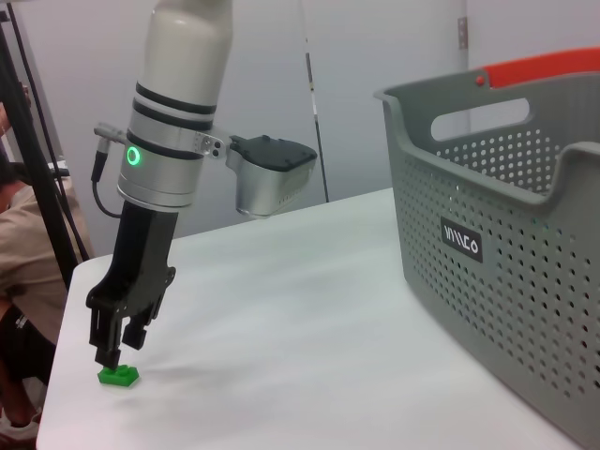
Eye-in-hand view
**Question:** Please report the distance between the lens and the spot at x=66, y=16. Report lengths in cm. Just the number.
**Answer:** 83.0

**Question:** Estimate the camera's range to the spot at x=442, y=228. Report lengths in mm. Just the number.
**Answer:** 445

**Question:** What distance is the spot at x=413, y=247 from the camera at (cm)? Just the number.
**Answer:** 52.0

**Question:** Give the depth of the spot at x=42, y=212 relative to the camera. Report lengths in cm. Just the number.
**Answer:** 113.2

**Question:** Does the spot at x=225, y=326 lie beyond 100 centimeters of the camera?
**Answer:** No.

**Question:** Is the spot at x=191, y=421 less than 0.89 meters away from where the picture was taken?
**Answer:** Yes.

